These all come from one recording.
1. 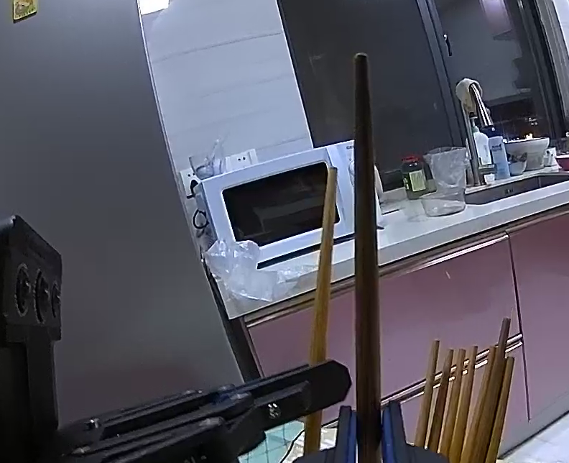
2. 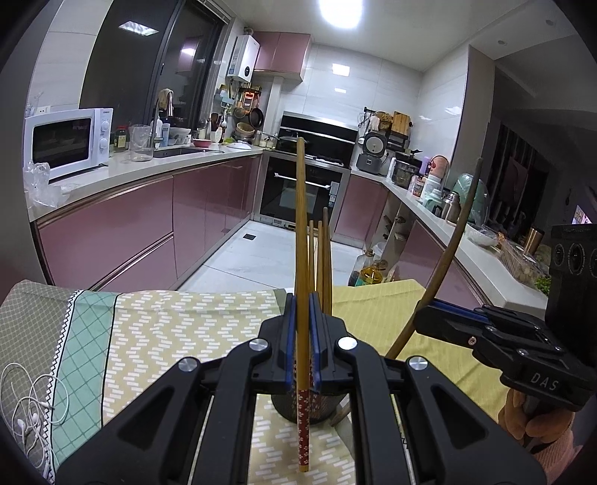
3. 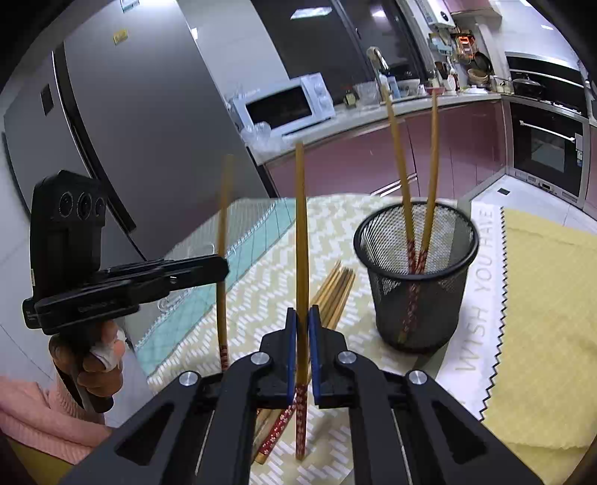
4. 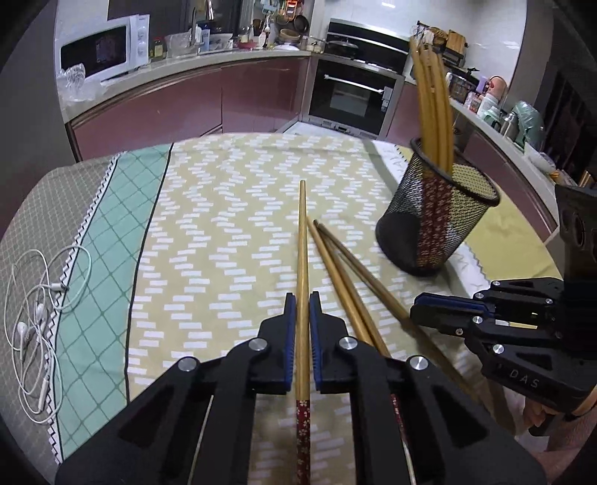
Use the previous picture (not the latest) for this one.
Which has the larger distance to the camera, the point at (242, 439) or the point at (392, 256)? The point at (392, 256).
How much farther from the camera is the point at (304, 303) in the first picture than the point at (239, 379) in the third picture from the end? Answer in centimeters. 87.6 cm.
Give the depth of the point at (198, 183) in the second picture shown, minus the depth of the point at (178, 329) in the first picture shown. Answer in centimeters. 43.3 cm.
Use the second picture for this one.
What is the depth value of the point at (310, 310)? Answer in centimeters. 10.7 cm.
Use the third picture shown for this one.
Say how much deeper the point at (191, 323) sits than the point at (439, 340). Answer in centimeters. 15.4 cm.
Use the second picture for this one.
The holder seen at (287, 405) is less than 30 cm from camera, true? Yep.
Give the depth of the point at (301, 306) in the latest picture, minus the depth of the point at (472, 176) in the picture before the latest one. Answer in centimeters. -110.1 cm.
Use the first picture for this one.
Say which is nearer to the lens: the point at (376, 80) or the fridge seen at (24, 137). The fridge seen at (24, 137).
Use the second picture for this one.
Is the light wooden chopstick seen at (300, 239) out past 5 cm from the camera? Yep.
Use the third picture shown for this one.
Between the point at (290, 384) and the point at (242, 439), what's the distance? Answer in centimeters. 3.0 cm.
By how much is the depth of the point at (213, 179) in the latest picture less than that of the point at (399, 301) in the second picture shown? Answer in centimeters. 23.5 cm.
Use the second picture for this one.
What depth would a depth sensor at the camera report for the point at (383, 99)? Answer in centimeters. 226.4 cm.
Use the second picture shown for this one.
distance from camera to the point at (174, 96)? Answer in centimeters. 148.0 cm.
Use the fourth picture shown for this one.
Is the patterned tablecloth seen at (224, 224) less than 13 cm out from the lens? Nope.
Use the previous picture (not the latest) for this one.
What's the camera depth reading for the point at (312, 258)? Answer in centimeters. 32.7 cm.
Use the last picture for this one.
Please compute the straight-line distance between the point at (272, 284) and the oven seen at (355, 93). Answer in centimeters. 227.5 cm.
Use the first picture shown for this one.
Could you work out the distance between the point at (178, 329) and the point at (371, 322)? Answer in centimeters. 72.6 cm.
